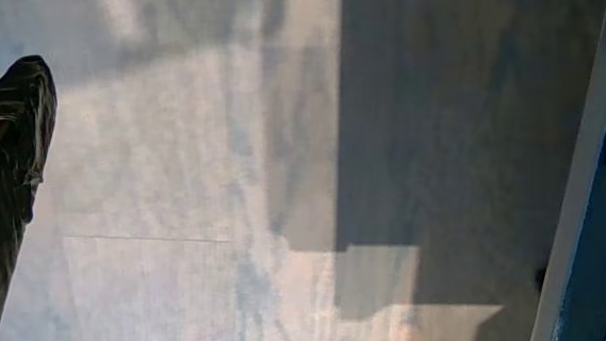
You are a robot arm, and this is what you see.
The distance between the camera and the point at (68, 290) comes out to 20.6 inches.
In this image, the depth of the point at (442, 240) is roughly 19.4 inches.
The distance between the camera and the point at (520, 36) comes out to 16.0 inches.
